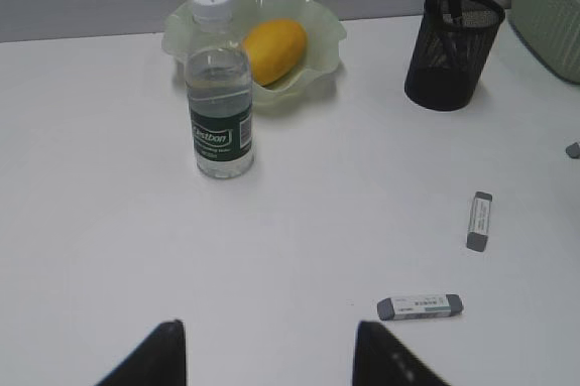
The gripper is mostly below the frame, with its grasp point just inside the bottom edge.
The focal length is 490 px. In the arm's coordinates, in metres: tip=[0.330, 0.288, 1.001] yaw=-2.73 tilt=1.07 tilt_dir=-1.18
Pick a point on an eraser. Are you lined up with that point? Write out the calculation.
Eraser: pixel (442, 304)
Where the gripper would land if lowered vertically: below the image
Gap right in the image ≈ 0.149 m
Gap up in the image ≈ 0.157 m
Image right, in the arm's axes = (cos(yaw), sin(yaw)) = (cos(-2.73), sin(-2.73)) = (-0.916, -0.400)
Image up, in the arm's axes = (-sin(yaw), cos(yaw)) = (0.400, -0.916)
Move = gap right × image right + gap up × image up = 0.149 × (-0.916, -0.400) + 0.157 × (0.400, -0.916) = (-0.074, -0.203) m
New position = tip + move = (0.330, 0.288) + (-0.074, -0.203) = (0.256, 0.085) m
Length of the move = √((-0.074)² + (-0.203)²) = 0.216 m
Lined up (within 0.02 m)? 0.216 ≥ 0.02, so no
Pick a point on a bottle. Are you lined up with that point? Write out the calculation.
Bottle: pixel (218, 66)
Where the gripper would land if lowered vertically: below the image
Gap right in the image ≈ -0.034 m
Gap up in the image ≈ 0.317 m
Image right, in the arm's axes = (cos(yaw), sin(yaw)) = (cos(-2.73), sin(-2.73)) = (-0.916, -0.400)
Image up, in the arm's axes = (-sin(yaw), cos(yaw)) = (0.400, -0.916)
Move = gap right × image right + gap up × image up = -0.034 × (-0.916, -0.400) + 0.317 × (0.400, -0.916) = (0.158, -0.277) m
New position = tip + move = (0.330, 0.288) + (0.158, -0.277) = (0.488, 0.011) m
Length of the move = √(0.158² + (-0.277)²) = 0.319 m
Lined up (within 0.02 m)? 0.319 ≥ 0.02, so no
